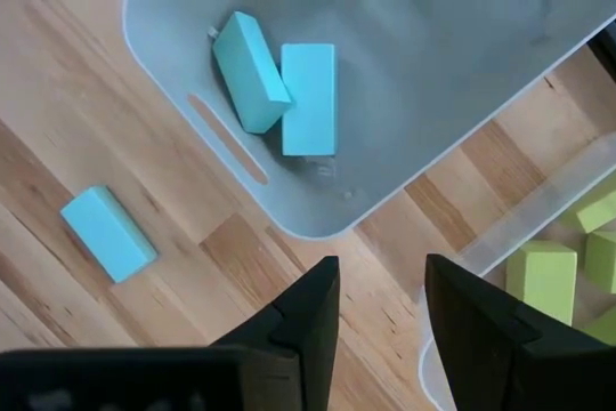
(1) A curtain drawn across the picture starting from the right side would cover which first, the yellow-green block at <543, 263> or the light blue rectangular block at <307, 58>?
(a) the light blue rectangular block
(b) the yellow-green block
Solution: b
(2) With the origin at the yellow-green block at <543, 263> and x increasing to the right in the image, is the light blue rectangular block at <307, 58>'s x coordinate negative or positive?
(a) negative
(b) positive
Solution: a
